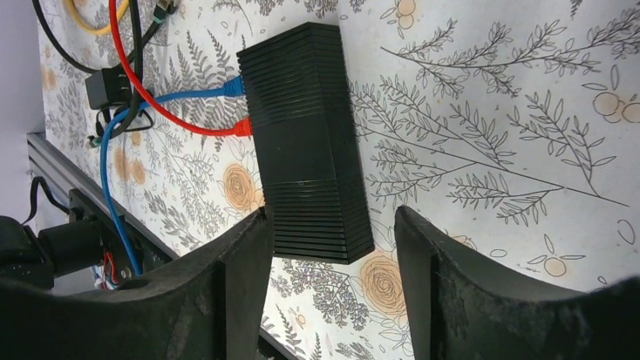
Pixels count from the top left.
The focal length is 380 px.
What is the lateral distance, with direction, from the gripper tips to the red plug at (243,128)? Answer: left by 7 cm
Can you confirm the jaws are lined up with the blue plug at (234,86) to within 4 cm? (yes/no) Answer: no
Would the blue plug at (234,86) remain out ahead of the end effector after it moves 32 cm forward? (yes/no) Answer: no
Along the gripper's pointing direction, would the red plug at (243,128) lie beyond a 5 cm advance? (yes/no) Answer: yes
